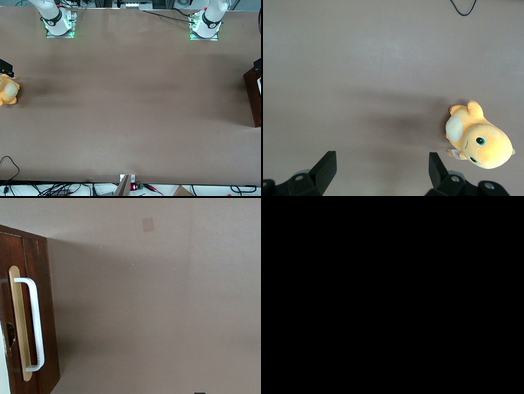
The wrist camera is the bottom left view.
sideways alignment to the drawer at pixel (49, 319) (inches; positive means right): -7.5
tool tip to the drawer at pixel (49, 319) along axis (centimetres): 37.9
